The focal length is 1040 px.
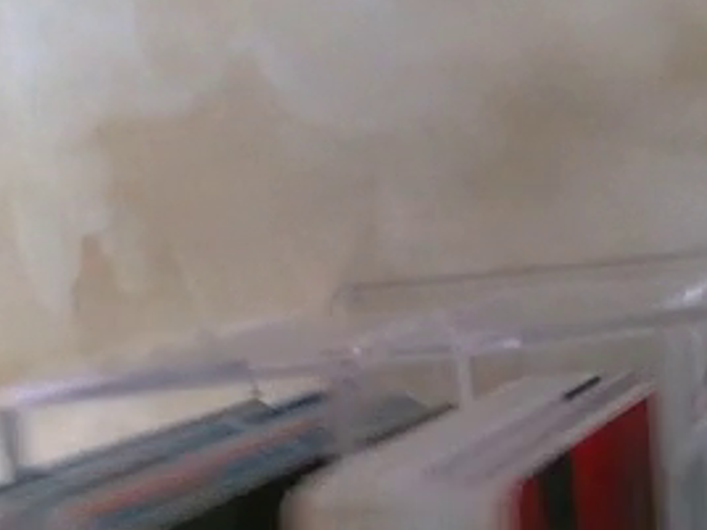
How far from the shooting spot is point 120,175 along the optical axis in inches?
6.52

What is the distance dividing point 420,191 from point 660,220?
0.118 ft

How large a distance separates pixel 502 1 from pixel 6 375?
0.10 metres

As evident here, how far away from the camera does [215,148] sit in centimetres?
16.3

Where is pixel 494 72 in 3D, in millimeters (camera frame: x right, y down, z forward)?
(21, -28, 156)

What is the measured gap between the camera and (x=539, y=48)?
15.5 centimetres

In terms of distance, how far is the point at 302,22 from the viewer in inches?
6.30

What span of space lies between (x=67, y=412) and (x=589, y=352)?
0.08 m

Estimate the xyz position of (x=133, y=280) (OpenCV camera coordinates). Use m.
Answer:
(-0.035, 0.003, 0.166)

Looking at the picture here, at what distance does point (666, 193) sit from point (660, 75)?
1.7cm

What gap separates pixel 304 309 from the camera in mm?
162

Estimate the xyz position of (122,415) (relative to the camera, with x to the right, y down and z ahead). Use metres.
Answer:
(-0.037, 0.024, 0.168)

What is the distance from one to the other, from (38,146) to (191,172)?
0.03 meters

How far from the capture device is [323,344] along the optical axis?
0.532ft

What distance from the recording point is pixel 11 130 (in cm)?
16.8

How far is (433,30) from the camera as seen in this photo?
15.7 cm

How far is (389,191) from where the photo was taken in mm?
159

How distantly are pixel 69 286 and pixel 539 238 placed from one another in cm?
7.4
